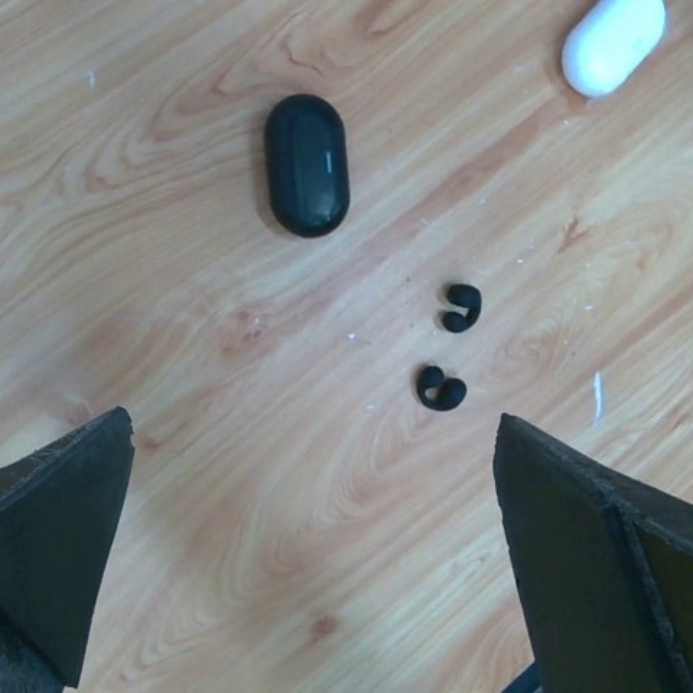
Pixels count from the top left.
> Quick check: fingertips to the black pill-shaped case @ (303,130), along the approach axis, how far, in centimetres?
18.3
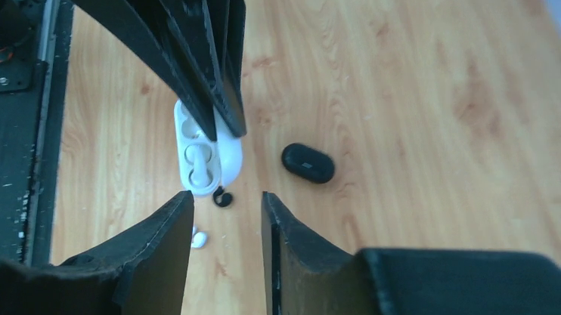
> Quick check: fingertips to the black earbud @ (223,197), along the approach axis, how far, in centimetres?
13.7
